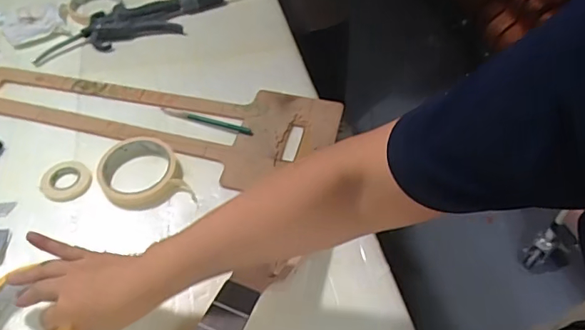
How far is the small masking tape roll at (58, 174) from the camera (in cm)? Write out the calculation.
Edges: (40, 181), (91, 181)
Physical span parallel to the image plane ~ 6.2 cm
Span in the image = 91 - 40 = 51 px
Focal length ~ 480 px
Distance from the camera = focal length * physical span / span in the image = 480 * 6.2 / 51 = 58.4 cm
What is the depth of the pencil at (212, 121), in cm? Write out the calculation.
Edges: (161, 109), (253, 132)
Physical span parallel to the image plane ~ 12.7 cm
Span in the image = sqrt((253 - 161)**2 + (132 - 109)**2) = 95 px
Distance from the camera = focal length * physical span / span in the image = 480 * 12.7 / 95 = 64.2 cm
